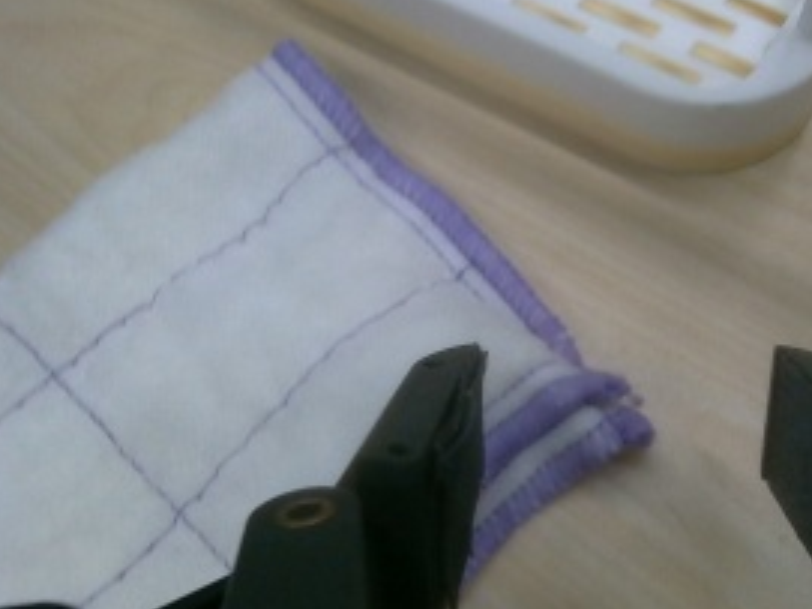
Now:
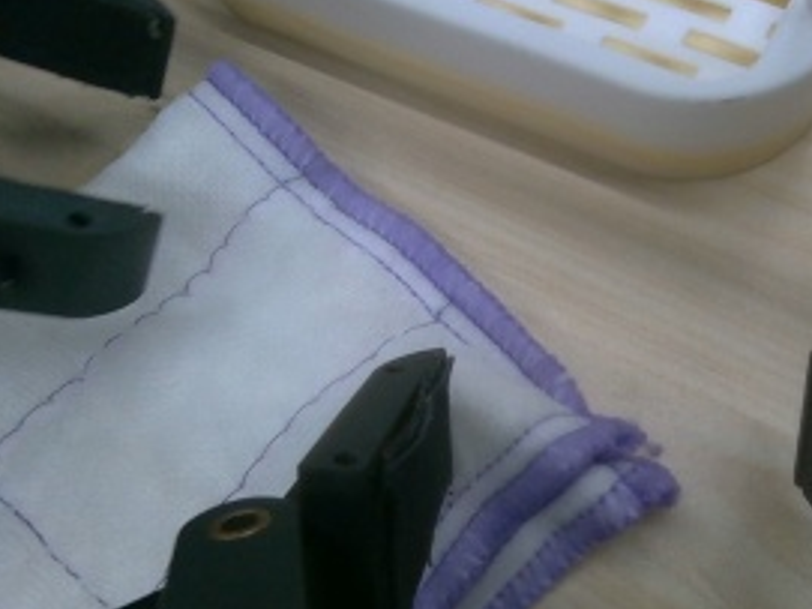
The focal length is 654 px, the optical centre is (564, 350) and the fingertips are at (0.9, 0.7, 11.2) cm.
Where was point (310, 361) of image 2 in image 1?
[348, 303]
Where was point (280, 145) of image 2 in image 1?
[332, 118]
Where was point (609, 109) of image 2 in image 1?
[622, 107]
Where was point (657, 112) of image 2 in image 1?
[665, 113]
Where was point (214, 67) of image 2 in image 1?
[278, 45]
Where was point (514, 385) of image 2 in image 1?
[521, 336]
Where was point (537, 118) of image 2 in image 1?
[559, 110]
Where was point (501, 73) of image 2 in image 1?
[530, 69]
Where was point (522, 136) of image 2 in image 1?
[545, 126]
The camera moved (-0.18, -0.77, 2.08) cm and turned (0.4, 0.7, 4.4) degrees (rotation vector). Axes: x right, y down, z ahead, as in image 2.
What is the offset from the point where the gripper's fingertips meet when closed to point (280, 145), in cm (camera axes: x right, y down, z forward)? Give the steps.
In image 1: (332, 118)
Lens distortion: small
Without the rotation = (332, 118) rotated by (-0.4, -0.7, -4.4) degrees = (307, 141)
Parallax in x = 307 − 280 = 27 px
Pixels from centre = 307 − 564 = -257 px
Depth = (focal length × move right − pixels from centre × move ahead) ÷ parallax = (654 × (-0.18) − (-257) × 2.08) ÷ 27 = (-117.72 − (-534.56)) ÷ 27 = 416.84 ÷ 27 = 15.4 cm
Right of the camera = (x − centre x) × depth ÷ focal length = (280 − 564) × 15.4 ÷ 654 = -6.7 cm
Down from the camera = (y − centre y) × depth ÷ focal length = (145 − 350) × 15.4 ÷ 654 = -4.8 cm
Offset = (right, down, depth) − fingertips = (-6.7, -4.8, 15.4) − (0.9, 0.7, 11.2) = (-7.6, -5.5, 4.2) cm
Would closing now pinch that exact spot? no
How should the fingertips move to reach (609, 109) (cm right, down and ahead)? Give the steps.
In image 1: (622, 107)
Lens distortion: small
Without the rotation = (622, 107) rotated by (-0.4, -0.7, -4.4) degrees = (595, 109)
Parallax in x = 595 − 609 = -14 px
Pixels from centre = 595 − 564 = 31 px
Depth = (focal length × move right − pixels from centre × move ahead) ÷ parallax = (654 × (-0.18) − 31 × 2.08) ÷ (-14) = (-117.72 − 64.48) ÷ (-14) = -182.2 ÷ (-14) = 13.0 cm
Right of the camera = (x − centre x) × depth ÷ focal length = (609 − 564) × 13.0 ÷ 654 = 0.9 cm
Down from the camera = (y − centre y) × depth ÷ focal length = (109 − 350) × 13.0 ÷ 654 = -4.8 cm
Offset = (right, down, depth) − fingertips = (0.9, -4.8, 13.0) − (0.9, 0.7, 11.2) = (0.0, -5.5, 1.8) cm
Would closing now pinch that exact spot? no
